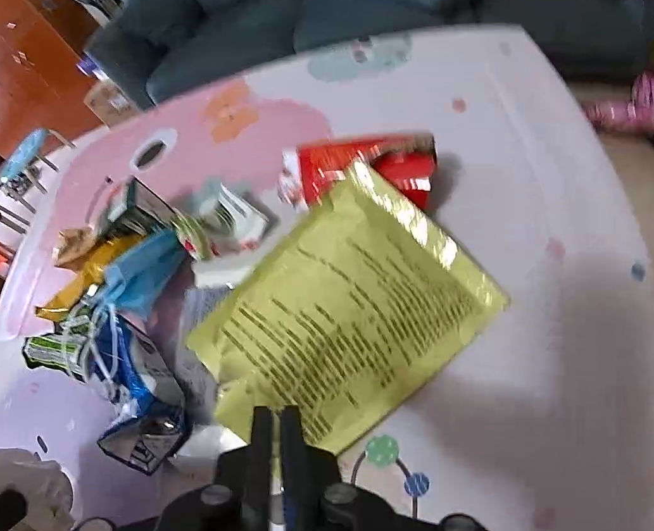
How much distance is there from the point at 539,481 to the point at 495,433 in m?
0.036

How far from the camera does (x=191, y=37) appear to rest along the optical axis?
1321mm

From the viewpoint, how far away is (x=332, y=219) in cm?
20.8

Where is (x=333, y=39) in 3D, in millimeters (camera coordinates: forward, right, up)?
(1025, 43, 682)

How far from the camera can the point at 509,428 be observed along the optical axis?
0.546 ft

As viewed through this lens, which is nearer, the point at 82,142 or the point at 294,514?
the point at 294,514

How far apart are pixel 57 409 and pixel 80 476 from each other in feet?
0.225

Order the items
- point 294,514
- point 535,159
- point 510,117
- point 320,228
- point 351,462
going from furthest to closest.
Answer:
point 510,117 > point 535,159 > point 320,228 > point 351,462 > point 294,514

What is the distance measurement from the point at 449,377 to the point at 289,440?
118 millimetres

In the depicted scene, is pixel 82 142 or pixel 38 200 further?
pixel 82 142

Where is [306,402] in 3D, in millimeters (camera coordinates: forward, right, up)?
(177, -9, -66)

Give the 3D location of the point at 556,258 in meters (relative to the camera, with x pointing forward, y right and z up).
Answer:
(0.204, 0.139, 0.008)

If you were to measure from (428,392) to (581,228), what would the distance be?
14.4cm

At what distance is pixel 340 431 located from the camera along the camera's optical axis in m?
0.181

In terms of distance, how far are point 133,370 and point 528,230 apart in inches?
9.87

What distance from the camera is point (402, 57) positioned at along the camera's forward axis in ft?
1.138

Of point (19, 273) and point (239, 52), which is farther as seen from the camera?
point (239, 52)

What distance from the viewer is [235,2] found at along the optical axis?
1381mm

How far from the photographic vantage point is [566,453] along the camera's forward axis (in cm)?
15.0

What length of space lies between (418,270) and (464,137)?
0.134 m

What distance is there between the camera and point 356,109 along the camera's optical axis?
32.0 centimetres

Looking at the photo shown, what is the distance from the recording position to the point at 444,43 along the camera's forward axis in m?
0.345

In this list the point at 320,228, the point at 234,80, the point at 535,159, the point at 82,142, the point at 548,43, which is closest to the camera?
the point at 320,228
